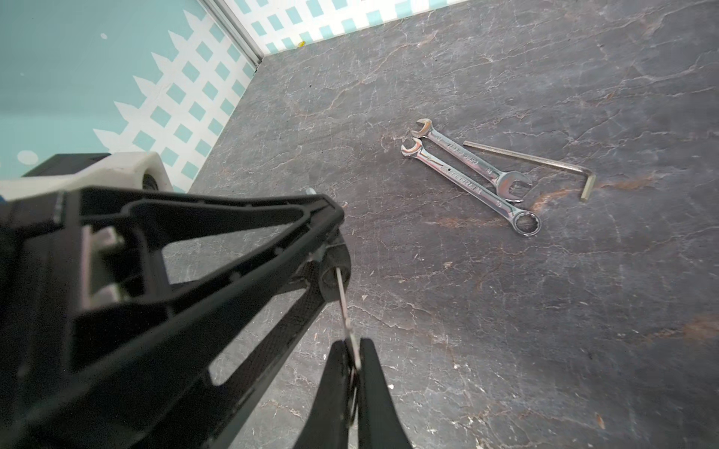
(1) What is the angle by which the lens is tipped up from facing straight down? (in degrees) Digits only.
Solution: 35
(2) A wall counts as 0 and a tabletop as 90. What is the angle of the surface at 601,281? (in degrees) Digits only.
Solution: 90
